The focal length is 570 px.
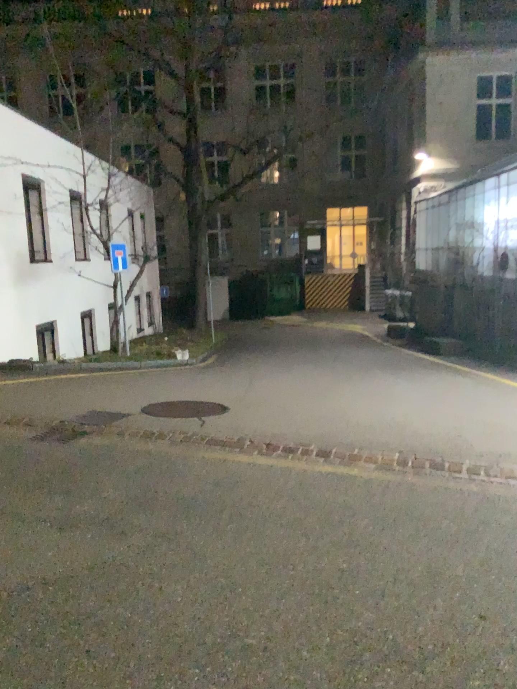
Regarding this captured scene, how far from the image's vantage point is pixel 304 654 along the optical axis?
2393 mm

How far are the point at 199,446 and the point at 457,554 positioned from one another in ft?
7.99

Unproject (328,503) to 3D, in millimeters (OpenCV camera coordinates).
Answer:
(481, 1126, 3852)

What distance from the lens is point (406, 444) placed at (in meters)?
4.88

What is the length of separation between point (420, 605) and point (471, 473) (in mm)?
1816

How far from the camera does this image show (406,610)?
2.66 meters

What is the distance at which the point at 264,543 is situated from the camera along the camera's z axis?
3.28 meters

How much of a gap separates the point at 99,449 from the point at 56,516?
126 centimetres

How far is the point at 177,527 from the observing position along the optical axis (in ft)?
11.4

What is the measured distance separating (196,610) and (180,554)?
534 millimetres

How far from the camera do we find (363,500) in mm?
3893

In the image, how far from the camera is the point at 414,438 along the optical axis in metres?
4.99

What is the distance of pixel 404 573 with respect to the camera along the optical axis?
9.77 feet

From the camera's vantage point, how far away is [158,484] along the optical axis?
164 inches

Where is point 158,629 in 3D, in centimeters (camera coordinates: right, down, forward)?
(-44, 130, 252)

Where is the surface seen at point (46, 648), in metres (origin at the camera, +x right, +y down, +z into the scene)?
(-0.89, 1.31, 2.39)
